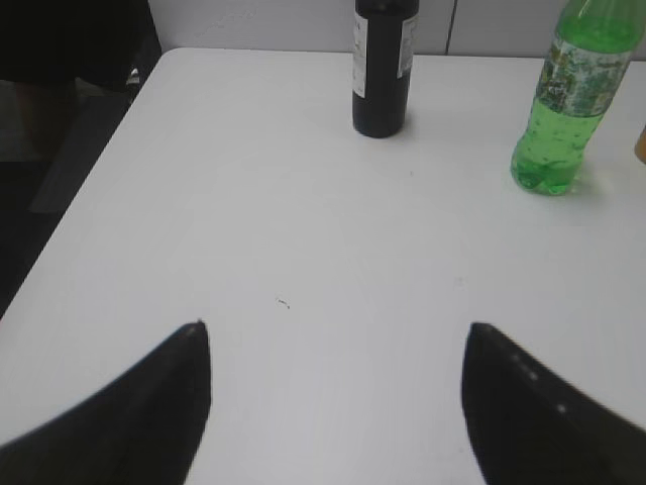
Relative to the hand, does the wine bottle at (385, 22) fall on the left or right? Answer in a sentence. I'm going with right.
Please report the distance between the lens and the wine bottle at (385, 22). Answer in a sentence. It's 43.3 centimeters away.
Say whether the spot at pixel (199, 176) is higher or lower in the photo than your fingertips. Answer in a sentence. The spot at pixel (199, 176) is higher in the photo.
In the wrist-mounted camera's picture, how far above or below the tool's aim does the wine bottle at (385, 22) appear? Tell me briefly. Estimate: 8.8 centimeters up.
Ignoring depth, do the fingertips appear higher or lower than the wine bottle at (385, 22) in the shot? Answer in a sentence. In the shot, the fingertips appear lower than the wine bottle at (385, 22).
